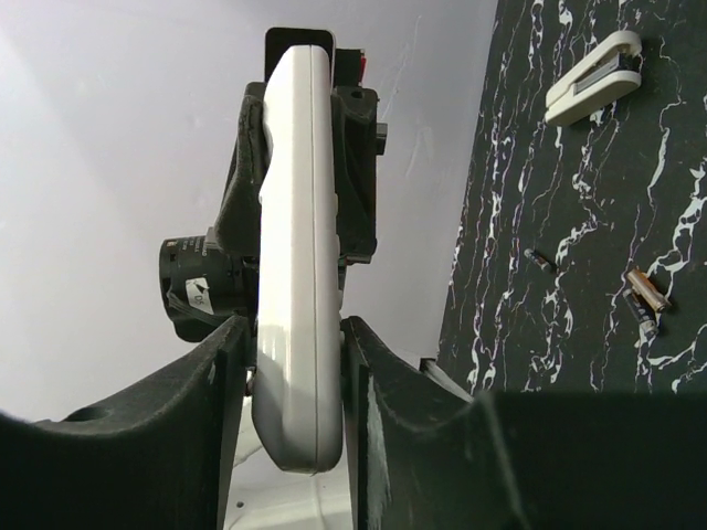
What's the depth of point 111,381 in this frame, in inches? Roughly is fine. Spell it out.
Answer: Twenty-seven inches.
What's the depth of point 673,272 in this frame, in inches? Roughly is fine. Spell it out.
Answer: Fifteen inches.
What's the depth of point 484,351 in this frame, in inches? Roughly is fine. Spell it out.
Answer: Twenty-five inches.
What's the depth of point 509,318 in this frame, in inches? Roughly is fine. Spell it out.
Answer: Twenty-three inches.
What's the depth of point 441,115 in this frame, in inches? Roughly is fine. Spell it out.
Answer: Thirty inches.
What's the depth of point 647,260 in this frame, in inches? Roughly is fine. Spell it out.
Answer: Sixteen inches.
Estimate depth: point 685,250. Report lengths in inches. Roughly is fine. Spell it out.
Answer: Fifteen inches.
